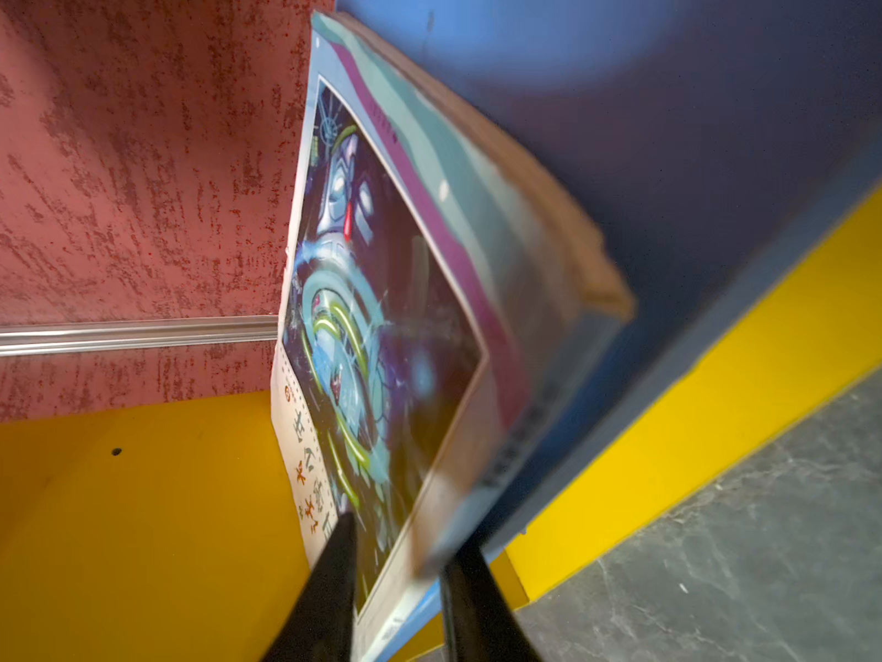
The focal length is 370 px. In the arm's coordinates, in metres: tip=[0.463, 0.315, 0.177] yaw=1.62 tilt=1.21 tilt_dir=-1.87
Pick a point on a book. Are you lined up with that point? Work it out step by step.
Book: at (458, 302)
Where the gripper would land if lowered vertically: (426, 524)
Offset right in the picture ≈ 0.009 m
Offset up in the picture ≈ 0.056 m
Picture right, in the arm's axes = (cos(yaw), sin(yaw)) = (cos(1.62), sin(1.62)) = (-0.049, 0.999)
Picture up, in the arm's axes = (-sin(yaw), cos(yaw)) = (-0.999, -0.049)
Move = offset right × picture right + offset up × picture up = 0.009 × (-0.049, 0.999) + 0.056 × (-0.999, -0.049) = (-0.056, 0.006) m
New position = tip + move = (0.463, 0.315) + (-0.056, 0.006) = (0.407, 0.321) m
Length of the move = √((-0.056)² + 0.006²) = 0.056 m
Lined up (within 0.02 m)? 0.056 ≥ 0.02, so no
